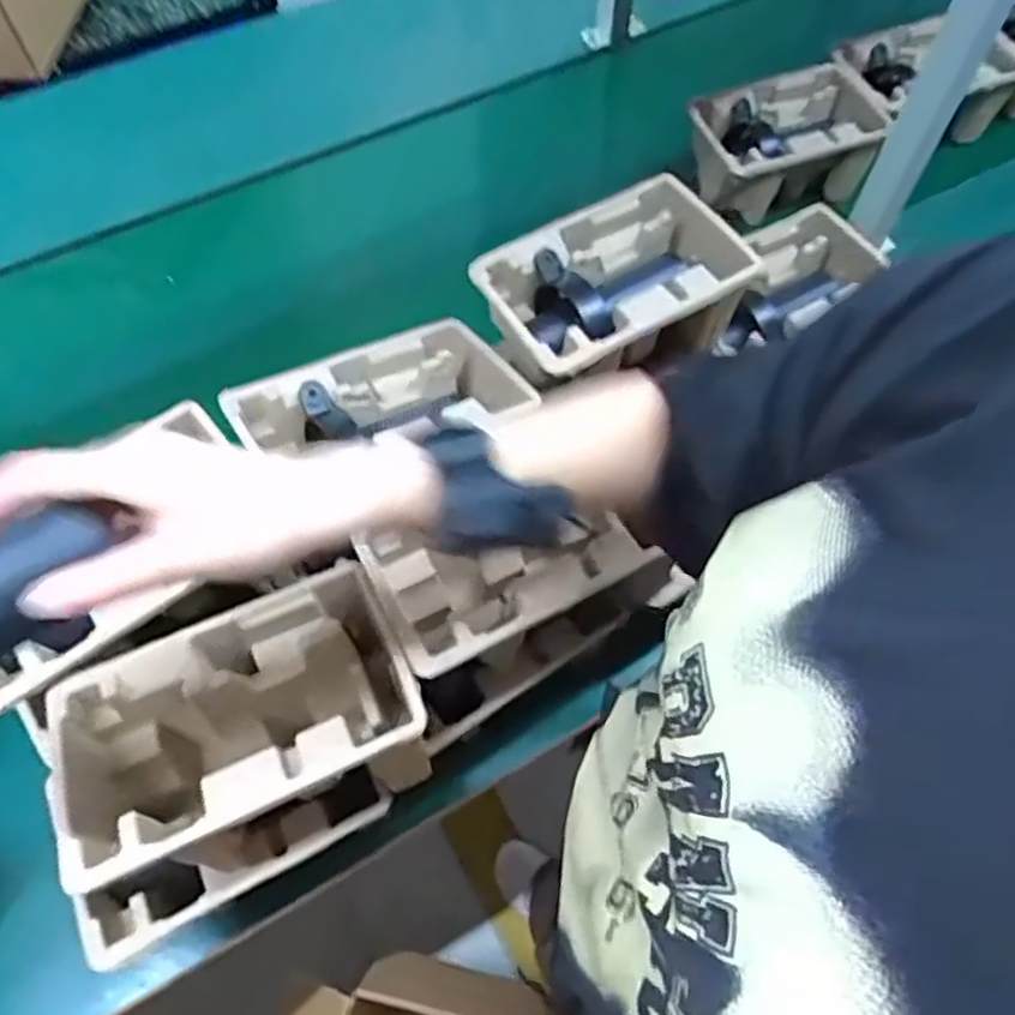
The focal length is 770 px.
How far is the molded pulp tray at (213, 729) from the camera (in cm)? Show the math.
Edge pixels: (53, 818), (409, 668)
Real size ≈ 26.5 cm
Size in the image = √((409 − 53)² + (818 − 668)²) = 386 px
Distance = focal length × real size ÷ size in the image = 770 × 26.5 ÷ 386 = 52.9 cm
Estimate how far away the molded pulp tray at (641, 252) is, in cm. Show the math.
Edge pixels: (501, 348), (745, 241)
Real size ≈ 24.0 cm
Size in the image = √((745 − 501)² + (348 − 241)²) = 266 px
Distance = focal length × real size ÷ size in the image = 770 × 24.0 ÷ 266 = 69.5 cm
